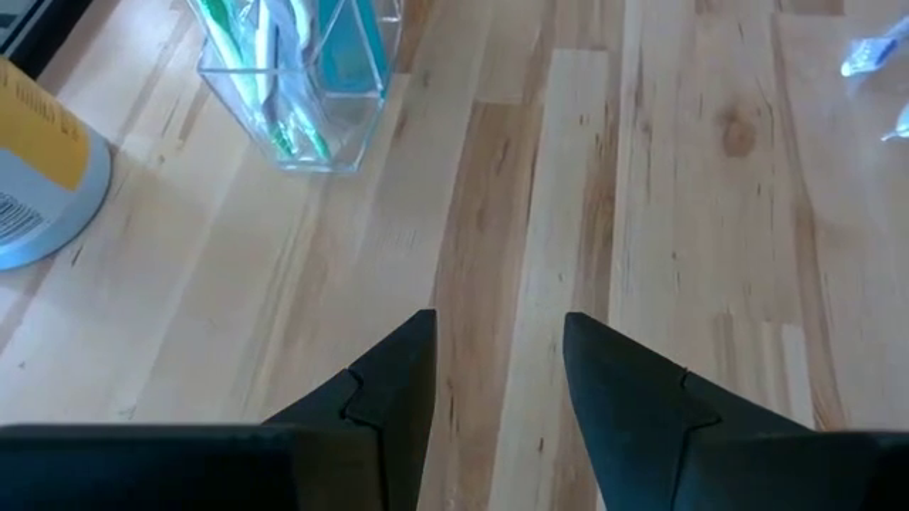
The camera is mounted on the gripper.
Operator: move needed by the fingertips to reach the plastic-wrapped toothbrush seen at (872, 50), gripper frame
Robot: 21.8 cm right, then 7.8 cm up, then 18.0 cm forward
